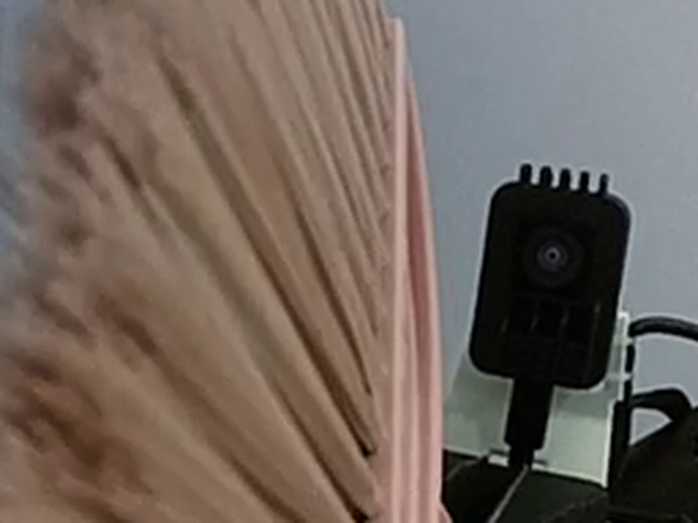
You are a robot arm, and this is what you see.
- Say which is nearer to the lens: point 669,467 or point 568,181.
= point 568,181
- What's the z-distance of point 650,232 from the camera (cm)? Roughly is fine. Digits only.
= 67
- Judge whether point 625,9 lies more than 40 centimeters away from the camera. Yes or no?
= yes
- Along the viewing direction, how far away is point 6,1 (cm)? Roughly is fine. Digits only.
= 72
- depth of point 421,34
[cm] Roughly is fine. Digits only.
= 67
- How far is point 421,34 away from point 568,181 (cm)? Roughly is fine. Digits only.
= 48
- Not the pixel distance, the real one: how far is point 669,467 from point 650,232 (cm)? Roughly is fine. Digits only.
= 40
